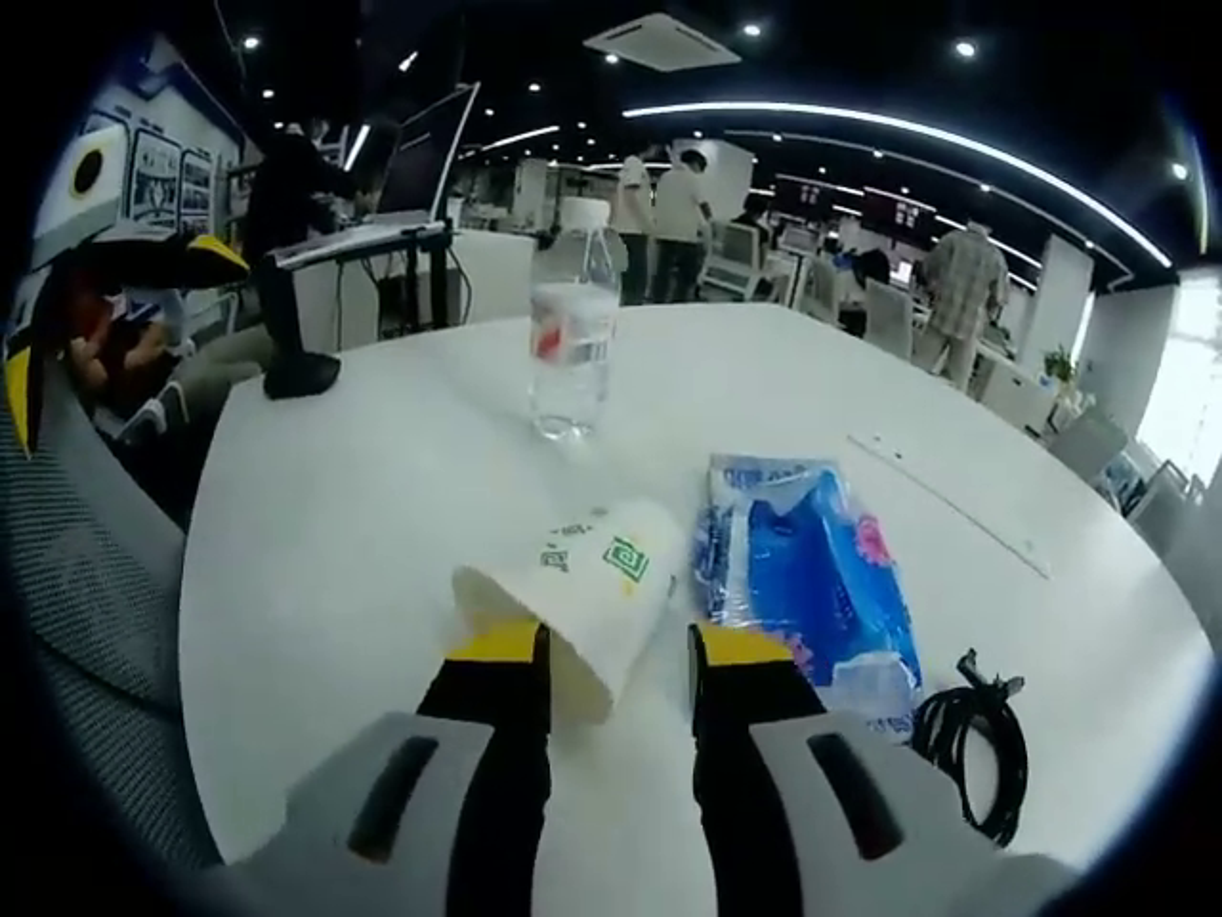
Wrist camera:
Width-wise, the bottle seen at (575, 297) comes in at 5.7cm.
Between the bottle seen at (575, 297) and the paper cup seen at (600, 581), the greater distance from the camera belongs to the bottle.
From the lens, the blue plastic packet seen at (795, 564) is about 18.8cm away.
